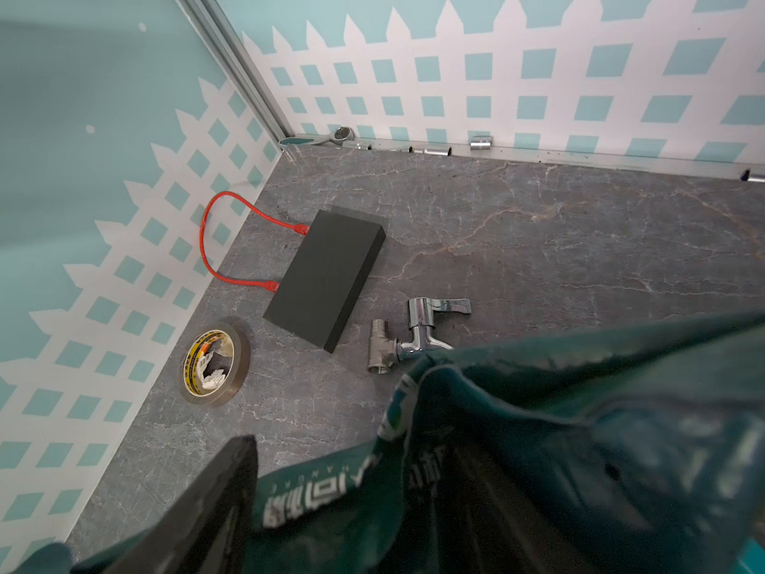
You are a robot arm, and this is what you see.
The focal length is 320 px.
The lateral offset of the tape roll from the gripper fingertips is eighteen centimetres left.
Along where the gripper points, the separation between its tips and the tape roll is twenty-nine centimetres.
